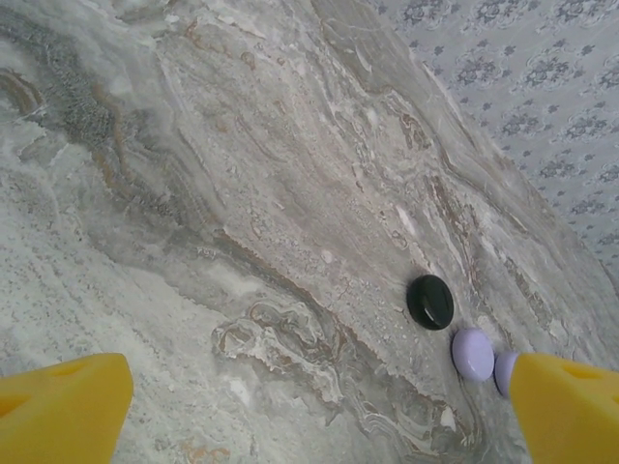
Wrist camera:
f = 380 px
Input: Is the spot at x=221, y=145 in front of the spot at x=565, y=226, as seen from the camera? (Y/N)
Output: Y
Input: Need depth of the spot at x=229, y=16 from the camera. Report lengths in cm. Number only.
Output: 30.0
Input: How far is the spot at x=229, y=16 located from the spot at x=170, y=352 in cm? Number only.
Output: 25.6
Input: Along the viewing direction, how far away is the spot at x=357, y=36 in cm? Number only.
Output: 41.3
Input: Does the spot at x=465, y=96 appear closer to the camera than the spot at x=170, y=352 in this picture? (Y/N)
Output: N
